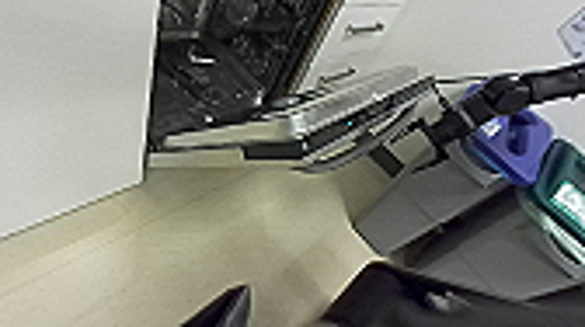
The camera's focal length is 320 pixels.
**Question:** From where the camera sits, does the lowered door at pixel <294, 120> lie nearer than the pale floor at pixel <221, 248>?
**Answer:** Yes

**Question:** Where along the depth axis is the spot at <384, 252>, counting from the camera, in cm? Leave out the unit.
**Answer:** 134.8

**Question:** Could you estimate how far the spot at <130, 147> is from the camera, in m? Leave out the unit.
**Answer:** 0.861

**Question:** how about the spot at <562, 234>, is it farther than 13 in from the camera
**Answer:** Yes

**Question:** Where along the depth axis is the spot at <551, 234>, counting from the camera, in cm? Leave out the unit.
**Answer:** 82.3

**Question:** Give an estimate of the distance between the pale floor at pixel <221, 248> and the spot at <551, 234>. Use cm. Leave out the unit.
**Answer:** 97.4

